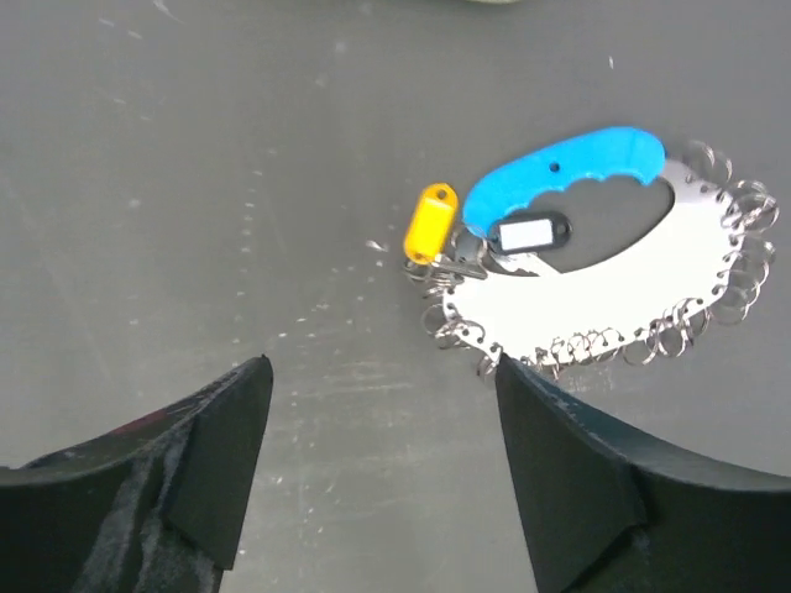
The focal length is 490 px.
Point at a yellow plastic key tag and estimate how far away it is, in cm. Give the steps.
Location: (429, 222)
Endpoints: (416, 264), (446, 183)
Size in the image = sqrt((446 - 416)**2 + (264 - 183)**2) = 86 px
Actual size ~ 5.1 cm
Distance = focal length * actual size / size in the image = 490 * 5.1 / 86 = 29.1 cm
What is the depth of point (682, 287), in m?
0.279
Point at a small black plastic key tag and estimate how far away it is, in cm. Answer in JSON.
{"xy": [530, 234], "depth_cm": 28.1}
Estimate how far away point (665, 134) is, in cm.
27.5
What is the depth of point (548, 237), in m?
0.282
